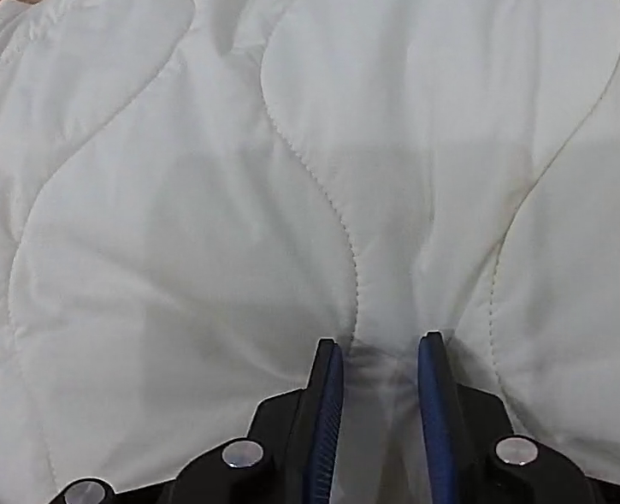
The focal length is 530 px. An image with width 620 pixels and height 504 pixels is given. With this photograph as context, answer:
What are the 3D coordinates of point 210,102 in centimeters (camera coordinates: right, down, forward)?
(-3.0, -4.4, 15.2)

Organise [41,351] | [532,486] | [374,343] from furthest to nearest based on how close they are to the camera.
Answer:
[41,351] → [374,343] → [532,486]

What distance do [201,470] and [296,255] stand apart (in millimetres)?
64

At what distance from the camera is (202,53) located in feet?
0.531

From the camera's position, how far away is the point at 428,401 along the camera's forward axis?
96 millimetres

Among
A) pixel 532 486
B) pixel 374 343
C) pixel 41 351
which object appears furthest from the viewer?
pixel 41 351

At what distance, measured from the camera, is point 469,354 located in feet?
0.354

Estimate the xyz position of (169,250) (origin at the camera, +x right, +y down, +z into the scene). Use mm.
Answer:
(-38, 0, 140)

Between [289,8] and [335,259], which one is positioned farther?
[289,8]

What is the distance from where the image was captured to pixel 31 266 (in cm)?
16.3

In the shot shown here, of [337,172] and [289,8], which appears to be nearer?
[337,172]

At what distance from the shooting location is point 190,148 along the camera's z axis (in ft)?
0.484

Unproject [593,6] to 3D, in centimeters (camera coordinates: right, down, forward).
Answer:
(7.5, -6.6, 11.5)

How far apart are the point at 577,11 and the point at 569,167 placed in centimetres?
4.9

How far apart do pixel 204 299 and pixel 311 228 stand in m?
0.033

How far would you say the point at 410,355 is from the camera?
0.114 meters

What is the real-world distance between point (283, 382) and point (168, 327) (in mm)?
35

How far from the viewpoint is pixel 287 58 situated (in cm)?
14.8

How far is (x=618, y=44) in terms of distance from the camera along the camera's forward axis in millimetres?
108

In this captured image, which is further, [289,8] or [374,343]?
[289,8]

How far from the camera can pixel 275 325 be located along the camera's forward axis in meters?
0.126

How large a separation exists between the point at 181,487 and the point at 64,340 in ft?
0.318

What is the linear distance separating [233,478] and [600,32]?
130mm
